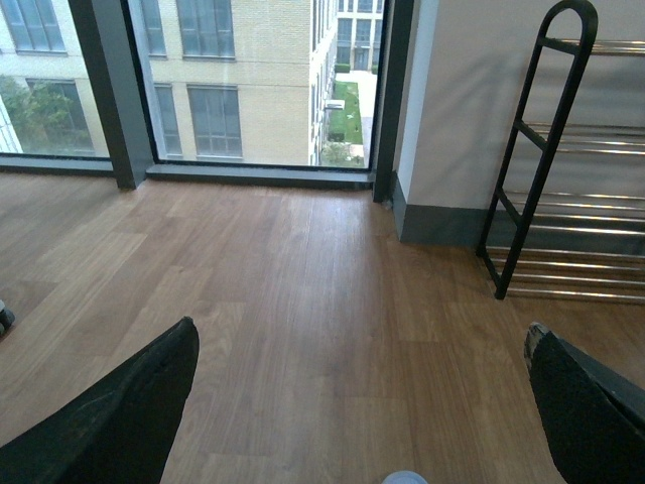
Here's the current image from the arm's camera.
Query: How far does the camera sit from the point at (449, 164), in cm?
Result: About 103 centimeters
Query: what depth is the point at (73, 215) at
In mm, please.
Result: About 1201 millimeters
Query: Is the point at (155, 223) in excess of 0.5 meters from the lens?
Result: Yes
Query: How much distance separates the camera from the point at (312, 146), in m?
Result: About 1.60 meters
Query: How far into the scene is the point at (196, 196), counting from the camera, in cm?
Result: About 134 centimeters
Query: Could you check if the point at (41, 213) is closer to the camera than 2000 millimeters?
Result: Yes
